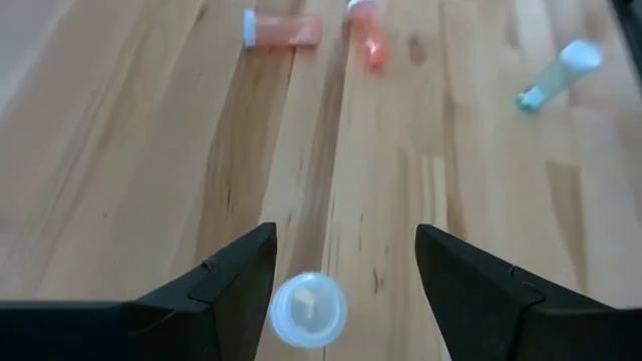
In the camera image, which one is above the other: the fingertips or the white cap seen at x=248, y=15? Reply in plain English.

In the camera image, the white cap seen at x=248, y=15 is above the fingertips.

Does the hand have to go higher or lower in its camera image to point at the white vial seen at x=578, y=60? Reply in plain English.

Up, in the image.

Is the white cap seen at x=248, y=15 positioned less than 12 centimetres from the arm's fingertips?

No.

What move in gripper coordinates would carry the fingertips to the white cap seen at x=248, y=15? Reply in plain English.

In the gripper's own frame, the offset from the fingertips to the white cap seen at x=248, y=15 is 6.9 centimetres left, 9.2 centimetres up and 18.3 centimetres forward.

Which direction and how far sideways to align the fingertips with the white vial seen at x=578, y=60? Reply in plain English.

It comes to 18.3 centimetres right.

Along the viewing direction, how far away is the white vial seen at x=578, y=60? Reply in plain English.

The camera is 24.3 centimetres from the white vial seen at x=578, y=60.

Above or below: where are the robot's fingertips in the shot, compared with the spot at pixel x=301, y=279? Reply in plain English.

The robot's fingertips appear above the spot at pixel x=301, y=279 in the shot.

